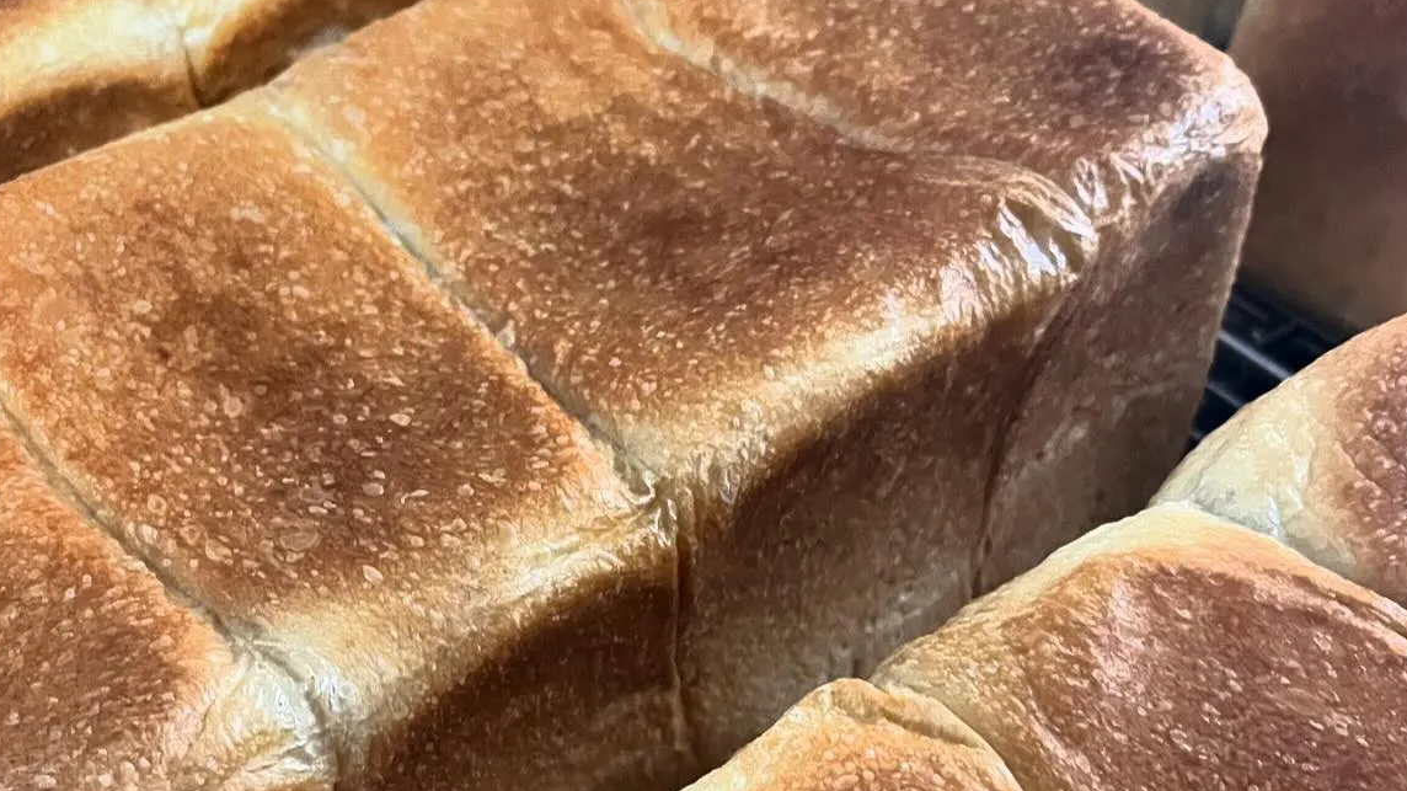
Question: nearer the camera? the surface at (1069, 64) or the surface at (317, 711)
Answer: the surface at (317, 711)

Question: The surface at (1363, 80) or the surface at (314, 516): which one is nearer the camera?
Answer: the surface at (314, 516)

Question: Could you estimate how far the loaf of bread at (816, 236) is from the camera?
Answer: approx. 0.416 m

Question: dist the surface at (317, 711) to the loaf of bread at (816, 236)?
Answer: approx. 0.115 m

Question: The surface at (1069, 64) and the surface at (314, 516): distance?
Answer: approx. 0.158 m

